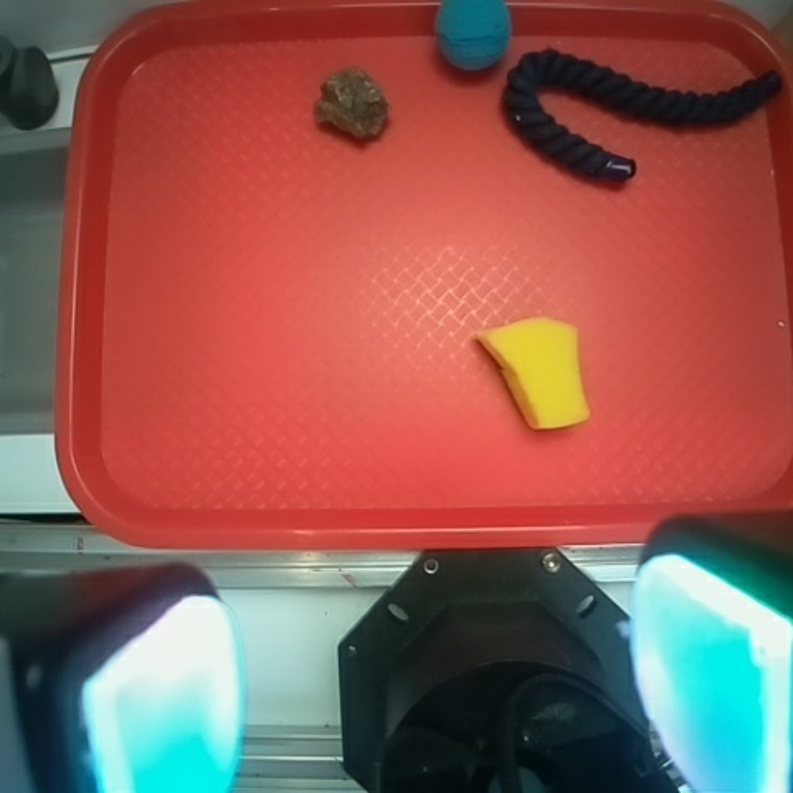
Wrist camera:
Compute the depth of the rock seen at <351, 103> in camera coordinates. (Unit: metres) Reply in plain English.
Looking through the camera, the rock seen at <351, 103> is about 0.274 metres away.

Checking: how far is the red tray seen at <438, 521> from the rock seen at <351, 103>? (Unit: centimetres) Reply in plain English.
A straight line from the red tray seen at <438, 521> to the rock seen at <351, 103> would be 21.8 centimetres long.

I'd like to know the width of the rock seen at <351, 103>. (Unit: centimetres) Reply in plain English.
The rock seen at <351, 103> has a width of 3.9 centimetres.

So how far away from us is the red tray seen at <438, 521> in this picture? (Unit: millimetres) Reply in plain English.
Along the camera's viewing axis, the red tray seen at <438, 521> is 275 millimetres out.

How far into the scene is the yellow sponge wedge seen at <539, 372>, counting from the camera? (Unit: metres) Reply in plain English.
The range from the camera to the yellow sponge wedge seen at <539, 372> is 0.271 metres.

